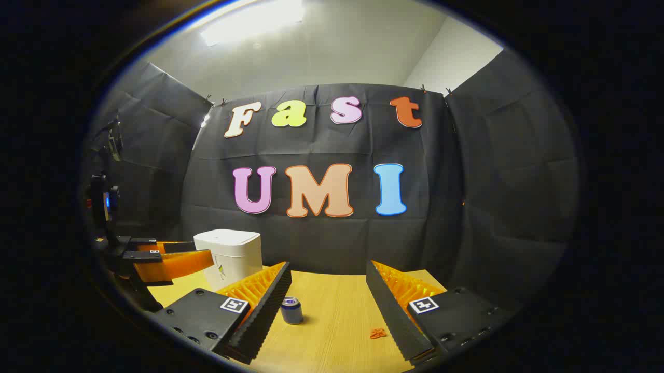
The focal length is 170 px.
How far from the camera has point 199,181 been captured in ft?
2.870

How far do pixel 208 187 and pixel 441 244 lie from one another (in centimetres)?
143.5

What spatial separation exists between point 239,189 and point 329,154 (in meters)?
0.574

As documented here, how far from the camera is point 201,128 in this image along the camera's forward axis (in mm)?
849

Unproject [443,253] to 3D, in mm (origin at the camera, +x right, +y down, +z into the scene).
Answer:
(595, 296, 702)

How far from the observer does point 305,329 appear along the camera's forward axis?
1.178 ft

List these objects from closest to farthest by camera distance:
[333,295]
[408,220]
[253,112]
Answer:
[333,295] < [408,220] < [253,112]

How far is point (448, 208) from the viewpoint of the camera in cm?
70.2

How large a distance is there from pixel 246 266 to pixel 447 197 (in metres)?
0.916

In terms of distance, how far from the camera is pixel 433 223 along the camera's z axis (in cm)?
71.7

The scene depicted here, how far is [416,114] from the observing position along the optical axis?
29.17 inches

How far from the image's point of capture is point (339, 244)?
2.650 feet

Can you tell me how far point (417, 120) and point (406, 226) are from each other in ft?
2.122

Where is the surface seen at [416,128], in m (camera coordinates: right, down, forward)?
(0.467, -0.456, 0.742)

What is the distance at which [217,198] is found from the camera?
0.936m

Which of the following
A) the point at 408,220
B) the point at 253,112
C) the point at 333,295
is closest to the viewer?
the point at 333,295

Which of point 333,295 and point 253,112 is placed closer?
point 333,295

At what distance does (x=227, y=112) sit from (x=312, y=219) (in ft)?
3.751

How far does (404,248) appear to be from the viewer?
2.445 feet

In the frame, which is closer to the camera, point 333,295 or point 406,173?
point 333,295

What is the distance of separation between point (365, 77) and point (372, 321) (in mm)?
1693

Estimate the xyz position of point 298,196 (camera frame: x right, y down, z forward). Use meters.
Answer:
(-0.155, -0.043, 0.845)

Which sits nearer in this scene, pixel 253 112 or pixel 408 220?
pixel 408 220
